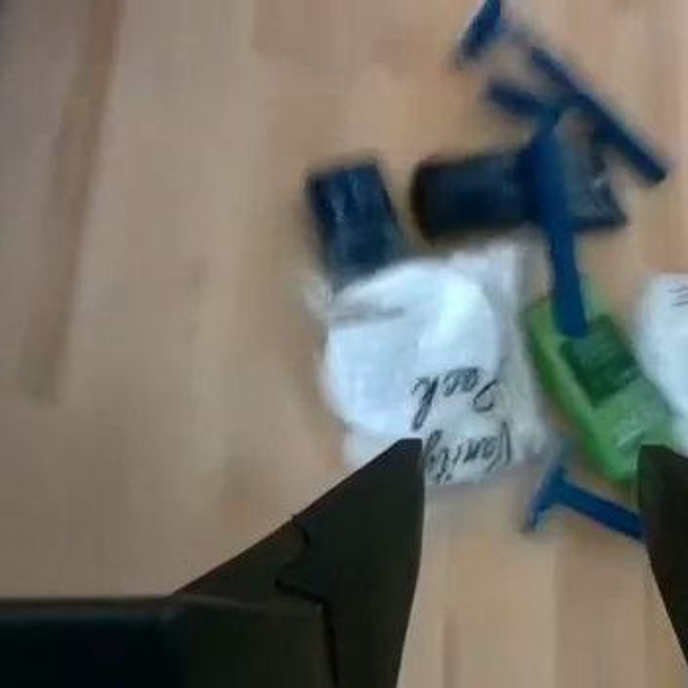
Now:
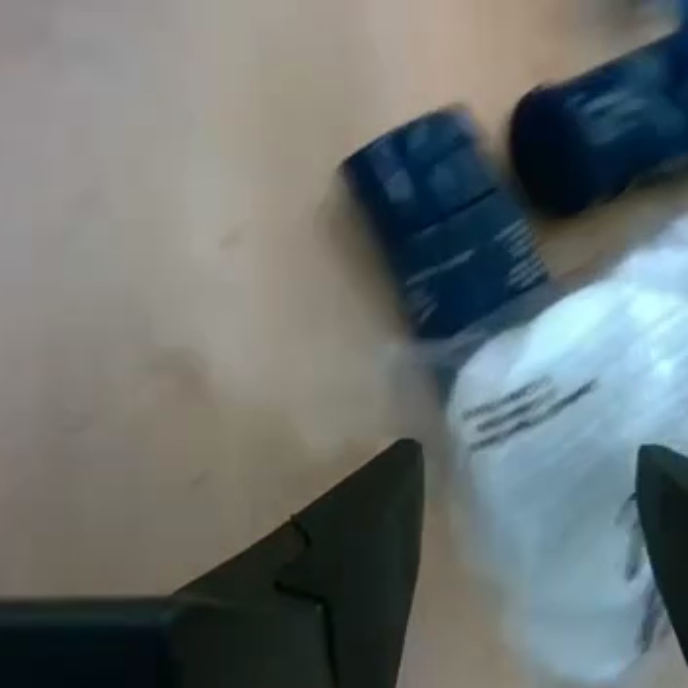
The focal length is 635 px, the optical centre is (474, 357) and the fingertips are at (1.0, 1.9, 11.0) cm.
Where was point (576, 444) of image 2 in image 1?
[391, 341]
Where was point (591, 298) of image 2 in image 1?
[419, 269]
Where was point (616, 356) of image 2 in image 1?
[423, 301]
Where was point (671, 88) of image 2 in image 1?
[518, 176]
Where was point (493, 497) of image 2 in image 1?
[335, 353]
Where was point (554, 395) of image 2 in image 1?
[379, 309]
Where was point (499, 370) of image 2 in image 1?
[354, 292]
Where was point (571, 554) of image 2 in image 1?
[384, 404]
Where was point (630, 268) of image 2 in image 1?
[450, 261]
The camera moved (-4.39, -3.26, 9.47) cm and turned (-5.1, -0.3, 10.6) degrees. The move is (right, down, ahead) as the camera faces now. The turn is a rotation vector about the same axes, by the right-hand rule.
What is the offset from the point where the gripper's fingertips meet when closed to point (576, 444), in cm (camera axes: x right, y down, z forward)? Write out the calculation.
Match in image 1: (391, 341)
Lens distortion: small
With the camera's turn undone = (391, 341) rotated by (5.1, 0.3, -10.6) degrees = (387, 300)
Shift in x = 387 - 576 = -189 px
Pixels from centre = 387 - 474 = -87 px
Depth = (focal length * move right - pixels from centre * move ahead) / shift = (635 * (-4.39) - (-87) * 9.47) / (-189) = (-2787.65 - (-823.89)) / (-189) = -1963.76 / (-189) = 10.4 cm
Right of the camera = (x - centre x) * depth / focal length = (576 - 474) * 10.4 / 635 = 1.7 cm
Down from the camera = (y - centre y) * depth / focal length = (444 - 357) * 10.4 / 635 = 1.4 cm
Offset = (right, down, depth) - fingertips = (1.7, 1.4, 10.4) - (1.0, 1.9, 11.0) = (0.7, -0.5, -0.6) cm
Would closing now pinch that exact spot? yes
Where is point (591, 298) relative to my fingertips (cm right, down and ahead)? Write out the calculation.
Match in image 1: (419, 269)
Lens distortion: small
With the camera's turn undone = (419, 269) rotated by (5.1, 0.3, -10.6) degrees = (401, 222)
Shift in x = 401 - 591 = -190 px
Pixels from centre = 401 - 474 = -73 px
Depth = (focal length * move right - pixels from centre * move ahead) / shift = (635 * (-4.39) - (-73) * 9.47) / (-190) = (-2787.65 - (-691.31)) / (-190) = -2096.34 / (-190) = 11.0 cm
Right of the camera = (x - centre x) * depth / focal length = (591 - 474) * 11.0 / 635 = 2.0 cm
Down from the camera = (y - centre y) * depth / focal length = (298 - 357) * 11.0 / 635 = -1.0 cm
Offset = (right, down, depth) - fingertips = (2.0, -1.0, 11.0) - (1.0, 1.9, 11.0) = (1.0, -2.9, 0.0) cm
Would closing now pinch that exact spot? no
